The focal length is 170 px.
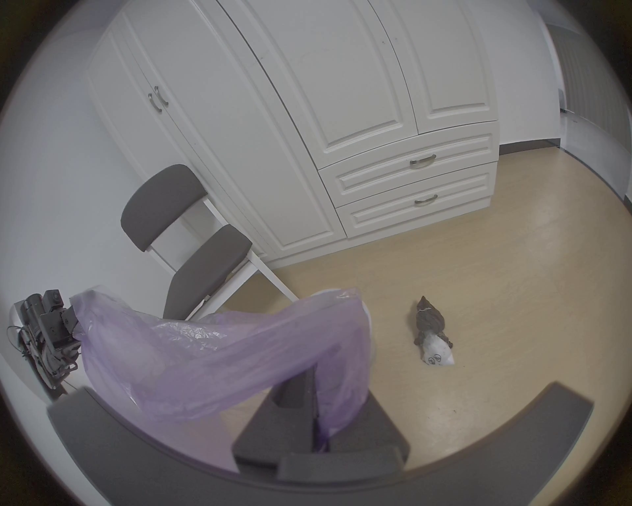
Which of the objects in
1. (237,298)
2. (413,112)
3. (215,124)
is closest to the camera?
(413,112)

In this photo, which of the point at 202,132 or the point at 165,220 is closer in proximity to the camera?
the point at 202,132

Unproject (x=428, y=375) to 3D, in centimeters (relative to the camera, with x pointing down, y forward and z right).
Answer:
(36.6, 38.7, 33.6)

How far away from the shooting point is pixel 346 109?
17.60 inches

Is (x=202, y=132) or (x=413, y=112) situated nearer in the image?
(x=413, y=112)

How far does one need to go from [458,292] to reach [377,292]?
0.311 m

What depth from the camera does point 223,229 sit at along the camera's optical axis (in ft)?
2.172

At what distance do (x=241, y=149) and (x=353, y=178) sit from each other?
17.31 inches

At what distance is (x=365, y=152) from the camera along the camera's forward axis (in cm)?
54.4

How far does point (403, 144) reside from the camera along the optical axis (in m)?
0.507

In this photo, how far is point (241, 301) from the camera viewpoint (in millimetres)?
987

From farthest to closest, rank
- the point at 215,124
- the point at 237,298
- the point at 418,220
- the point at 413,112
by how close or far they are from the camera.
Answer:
the point at 237,298 > the point at 418,220 > the point at 215,124 > the point at 413,112

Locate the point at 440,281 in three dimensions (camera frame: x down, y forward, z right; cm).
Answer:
(10.5, 56.3, 47.7)

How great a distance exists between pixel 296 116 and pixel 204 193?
19.19 inches

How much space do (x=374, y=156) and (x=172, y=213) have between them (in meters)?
0.824

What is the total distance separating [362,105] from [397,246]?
0.606 meters

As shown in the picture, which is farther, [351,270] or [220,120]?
[351,270]

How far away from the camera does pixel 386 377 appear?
1.449 ft

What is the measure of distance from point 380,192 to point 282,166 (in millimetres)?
400

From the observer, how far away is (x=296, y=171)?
61.4 centimetres

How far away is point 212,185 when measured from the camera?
65.0cm

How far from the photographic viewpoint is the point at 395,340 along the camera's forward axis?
0.508m

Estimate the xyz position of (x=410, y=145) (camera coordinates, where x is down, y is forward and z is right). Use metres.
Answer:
(-0.390, 0.504, 0.339)
